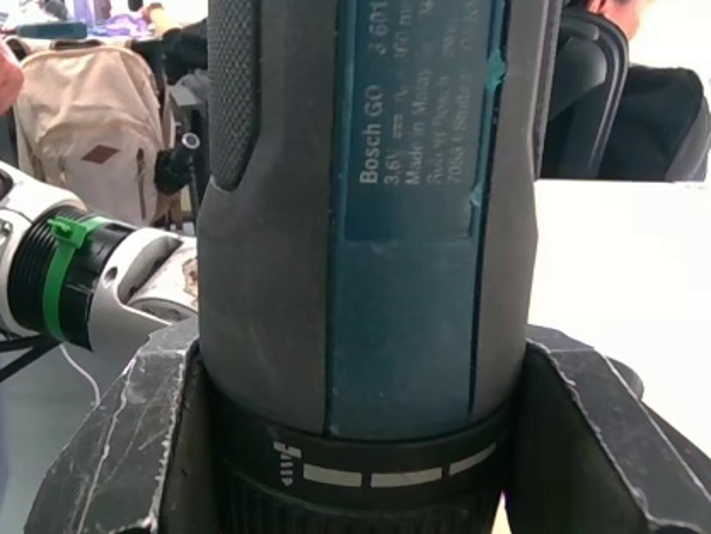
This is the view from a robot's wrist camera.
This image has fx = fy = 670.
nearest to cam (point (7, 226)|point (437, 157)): point (437, 157)
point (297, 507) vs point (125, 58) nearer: point (297, 507)
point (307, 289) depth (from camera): 65 mm
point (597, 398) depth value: 70 mm
